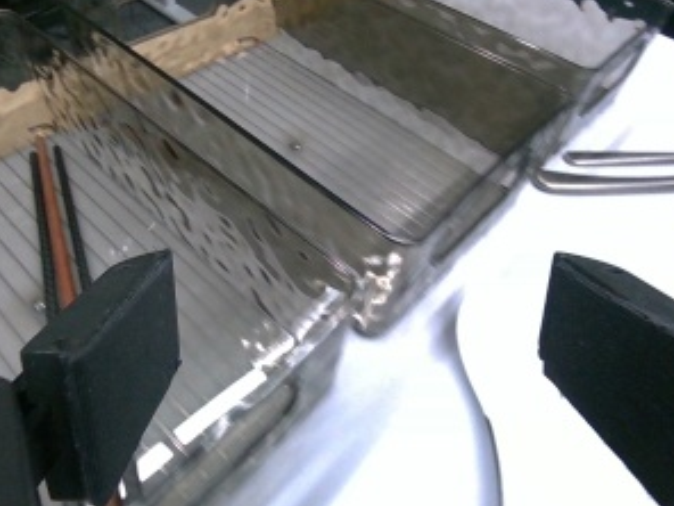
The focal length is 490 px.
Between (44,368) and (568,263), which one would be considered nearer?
(44,368)

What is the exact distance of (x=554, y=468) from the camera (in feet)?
0.72

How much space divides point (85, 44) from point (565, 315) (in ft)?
0.95

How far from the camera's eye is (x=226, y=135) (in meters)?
0.23

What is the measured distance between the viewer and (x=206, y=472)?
15.1 cm

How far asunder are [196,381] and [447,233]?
129 mm

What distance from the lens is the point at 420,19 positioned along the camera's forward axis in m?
0.32

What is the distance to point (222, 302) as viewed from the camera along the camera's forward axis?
0.808 feet

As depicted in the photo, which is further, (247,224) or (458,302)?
(458,302)

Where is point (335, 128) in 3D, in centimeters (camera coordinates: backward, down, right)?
(-34.2, -8.6, -0.1)

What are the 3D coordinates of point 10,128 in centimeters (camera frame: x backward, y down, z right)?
(-28.9, -7.6, -20.0)

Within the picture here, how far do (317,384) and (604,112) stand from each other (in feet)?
1.11

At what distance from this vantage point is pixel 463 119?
0.33m

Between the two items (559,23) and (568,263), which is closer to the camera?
(568,263)

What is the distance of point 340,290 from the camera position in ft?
0.59

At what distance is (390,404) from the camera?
227 millimetres

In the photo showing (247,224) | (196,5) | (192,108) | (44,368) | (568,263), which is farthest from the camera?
(196,5)

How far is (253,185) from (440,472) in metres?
0.15

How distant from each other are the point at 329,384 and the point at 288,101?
0.22 m

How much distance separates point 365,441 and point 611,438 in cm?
14.9

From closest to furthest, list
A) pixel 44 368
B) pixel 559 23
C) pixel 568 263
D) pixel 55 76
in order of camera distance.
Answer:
pixel 44 368 < pixel 568 263 < pixel 55 76 < pixel 559 23

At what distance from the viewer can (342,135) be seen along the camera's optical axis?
0.34 meters

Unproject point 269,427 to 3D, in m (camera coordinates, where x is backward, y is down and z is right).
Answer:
(-0.181, 0.064, -0.025)
